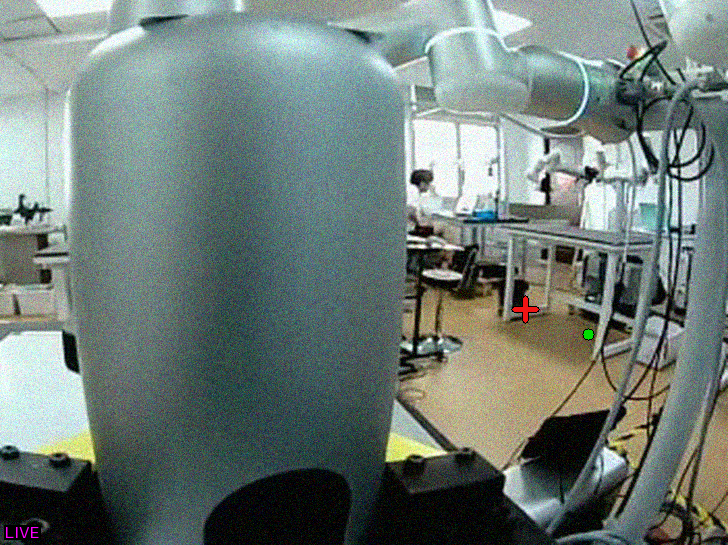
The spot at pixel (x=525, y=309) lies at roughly 3.54 m from the camera.
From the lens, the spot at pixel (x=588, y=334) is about 3.13 m away.
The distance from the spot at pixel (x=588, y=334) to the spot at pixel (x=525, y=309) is 0.61 m.
